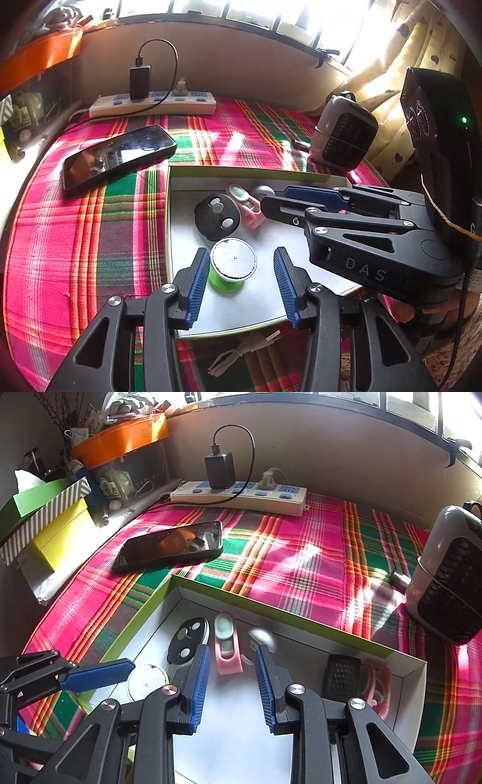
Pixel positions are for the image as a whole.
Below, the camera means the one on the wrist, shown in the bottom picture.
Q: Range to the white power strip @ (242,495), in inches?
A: Approx. 12.6 inches.
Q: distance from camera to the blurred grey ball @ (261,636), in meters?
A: Approx. 0.146 meters.
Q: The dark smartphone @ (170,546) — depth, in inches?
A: Approx. 10.2 inches.
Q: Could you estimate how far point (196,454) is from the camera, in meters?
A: Approx. 0.455 meters.
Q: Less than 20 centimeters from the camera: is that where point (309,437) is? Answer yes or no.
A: No.
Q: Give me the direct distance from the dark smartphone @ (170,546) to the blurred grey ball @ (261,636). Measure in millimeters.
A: Approx. 182 millimeters.
